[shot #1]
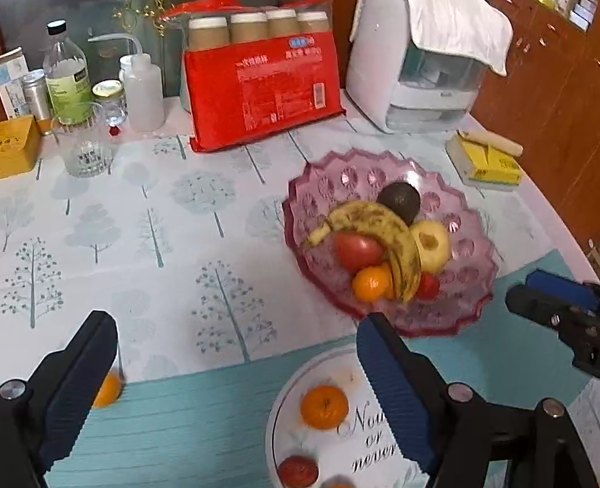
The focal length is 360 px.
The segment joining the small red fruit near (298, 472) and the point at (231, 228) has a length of 298 millimeters.
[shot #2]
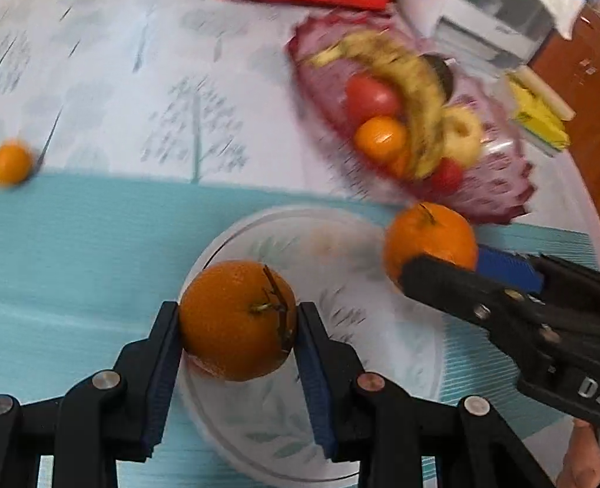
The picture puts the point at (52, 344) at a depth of 173 millimeters.
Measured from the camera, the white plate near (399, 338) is 257 millimeters away.
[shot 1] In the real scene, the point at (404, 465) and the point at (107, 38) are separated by 661 millimeters, point to point.
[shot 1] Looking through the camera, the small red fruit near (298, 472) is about 271 millimeters away.
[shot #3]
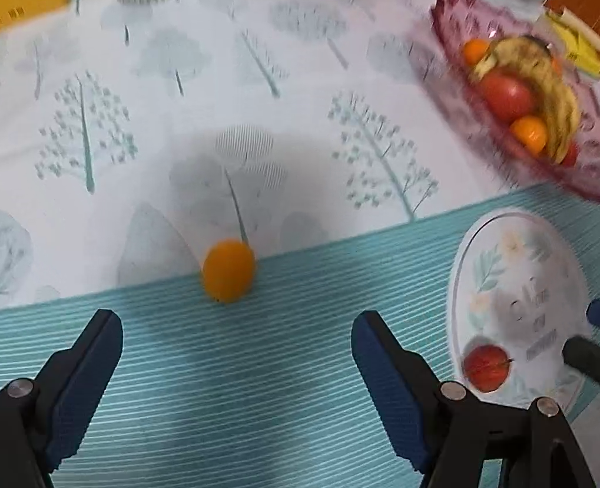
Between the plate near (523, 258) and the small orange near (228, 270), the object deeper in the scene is the plate.
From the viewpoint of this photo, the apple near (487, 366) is 215 millimeters away.
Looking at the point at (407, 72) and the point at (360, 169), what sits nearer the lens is the point at (360, 169).
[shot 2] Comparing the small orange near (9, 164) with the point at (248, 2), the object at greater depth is the point at (248, 2).
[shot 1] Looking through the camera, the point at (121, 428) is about 280 millimeters away.
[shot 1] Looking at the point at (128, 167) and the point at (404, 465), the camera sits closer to the point at (404, 465).
